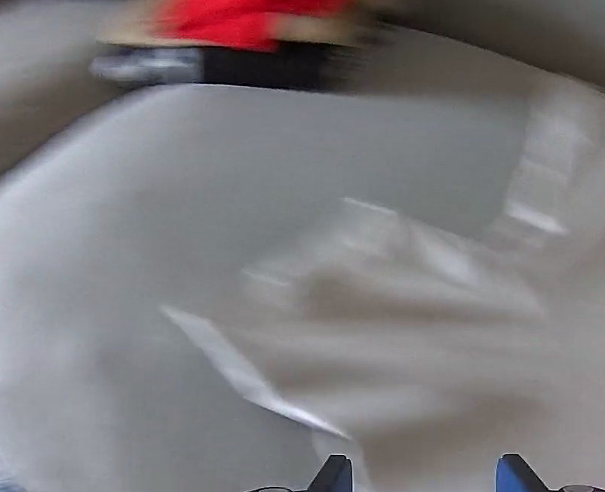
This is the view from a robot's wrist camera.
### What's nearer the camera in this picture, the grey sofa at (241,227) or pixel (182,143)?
Looks like the grey sofa at (241,227).

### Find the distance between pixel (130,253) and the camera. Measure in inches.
I'd estimate 12.6in.

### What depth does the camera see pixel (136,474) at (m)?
0.221m, roughly.

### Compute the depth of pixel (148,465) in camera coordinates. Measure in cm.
Its depth is about 22.3cm.

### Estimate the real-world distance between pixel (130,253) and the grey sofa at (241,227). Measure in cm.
Straight line: 6.8cm.

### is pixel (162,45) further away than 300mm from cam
yes

